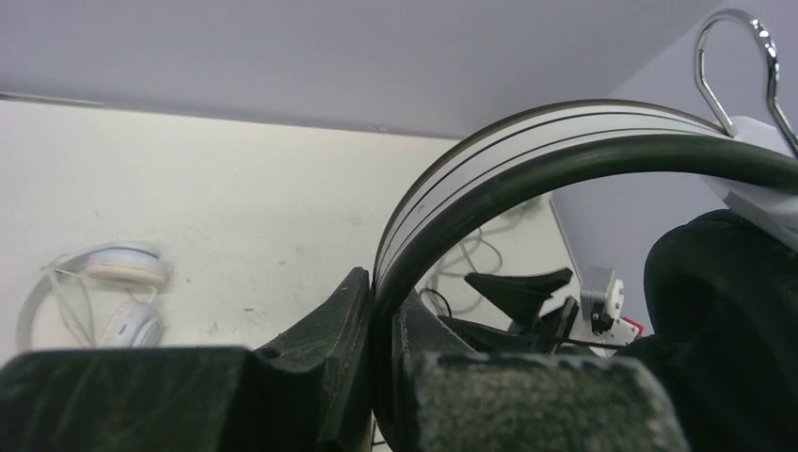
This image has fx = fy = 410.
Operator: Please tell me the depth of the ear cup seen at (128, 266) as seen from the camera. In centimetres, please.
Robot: Maybe 51.2cm.
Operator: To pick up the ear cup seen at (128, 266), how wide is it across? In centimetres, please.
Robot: 3.9cm, roughly.
